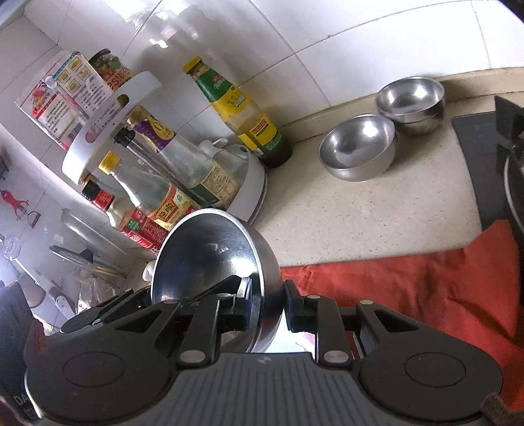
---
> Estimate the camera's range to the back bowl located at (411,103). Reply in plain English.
The back bowl located at (411,103) sits about 29.3 cm away.
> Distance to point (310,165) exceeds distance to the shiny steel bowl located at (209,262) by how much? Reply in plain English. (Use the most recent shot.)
About 23.4 cm.
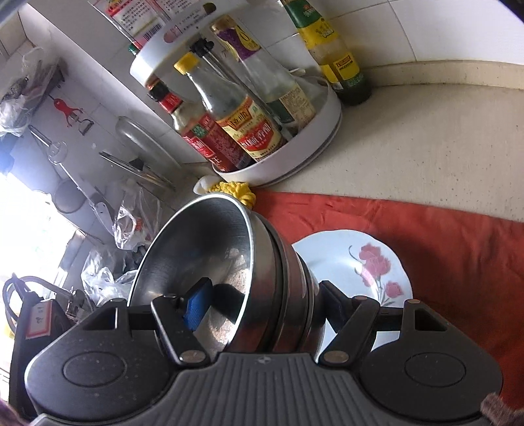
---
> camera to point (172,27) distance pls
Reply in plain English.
It's 23.6 cm away.
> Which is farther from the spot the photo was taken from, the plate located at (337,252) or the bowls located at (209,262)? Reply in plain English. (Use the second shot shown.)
The plate, by depth.
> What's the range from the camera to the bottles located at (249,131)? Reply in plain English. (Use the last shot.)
Looks like 34.4 cm.
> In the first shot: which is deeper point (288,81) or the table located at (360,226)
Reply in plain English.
I think point (288,81).
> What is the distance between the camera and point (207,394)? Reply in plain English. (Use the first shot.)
Around 4.3 cm.
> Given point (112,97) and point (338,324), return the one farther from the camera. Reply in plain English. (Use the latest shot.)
It would be point (112,97).
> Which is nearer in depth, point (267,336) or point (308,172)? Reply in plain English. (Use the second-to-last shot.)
Point (267,336), by the look of it.
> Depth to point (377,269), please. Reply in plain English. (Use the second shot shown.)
The depth is 20.3 cm.
